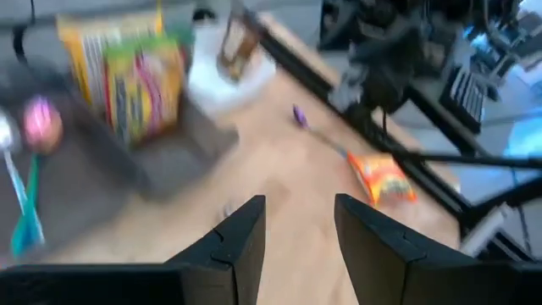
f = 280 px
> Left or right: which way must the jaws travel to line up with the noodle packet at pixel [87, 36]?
Left
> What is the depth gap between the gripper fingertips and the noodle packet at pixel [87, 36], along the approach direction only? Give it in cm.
22.1 centimetres
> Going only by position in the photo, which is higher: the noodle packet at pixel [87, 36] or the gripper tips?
The noodle packet at pixel [87, 36]
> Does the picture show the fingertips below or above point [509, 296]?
Above
